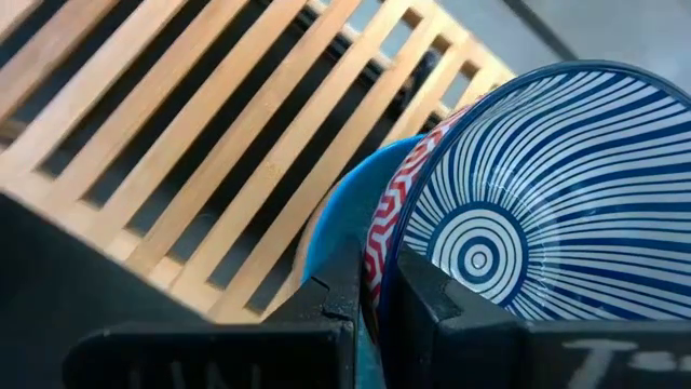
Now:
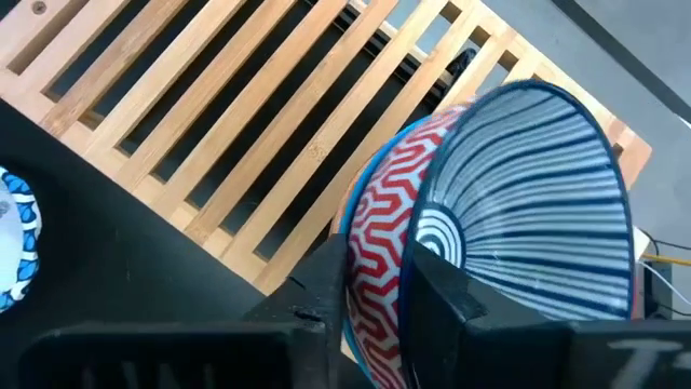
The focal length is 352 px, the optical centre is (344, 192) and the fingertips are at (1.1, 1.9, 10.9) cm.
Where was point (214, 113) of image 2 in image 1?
[157, 126]
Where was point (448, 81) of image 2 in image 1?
[410, 88]
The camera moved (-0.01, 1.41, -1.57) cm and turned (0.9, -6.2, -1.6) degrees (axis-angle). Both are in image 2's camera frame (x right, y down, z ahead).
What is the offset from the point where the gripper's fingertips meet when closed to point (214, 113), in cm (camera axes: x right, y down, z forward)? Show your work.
In image 1: (157, 126)
Lens distortion: small
With the camera's turn undone = (157, 126) rotated by (-0.9, 6.2, 1.6) degrees = (205, 130)
Parallax in y = 130 - 113 = 17 px
Pixels from centre = 130 - 192 = -62 px
Depth = (focal length * move down - pixels from centre * move ahead) / parallax = (352 * 1.41 - (-62) * (-1.57)) / 17 = (496.32 - 97.34) / 17 = 398.98 / 17 = 23.5 cm
Right of the camera = (x - centre x) * depth / focal length = (214 - 344) * 23.5 / 352 = -8.7 cm
Down from the camera = (y - centre y) * depth / focal length = (113 - 192) * 23.5 / 352 = -5.3 cm
From the fingertips = (right, down, depth) - fingertips = (-8.7, -5.3, 23.5) - (1.1, 1.9, 10.9) = (-9.8, -7.2, 12.6) cm
Is that point where the fingertips would close? no
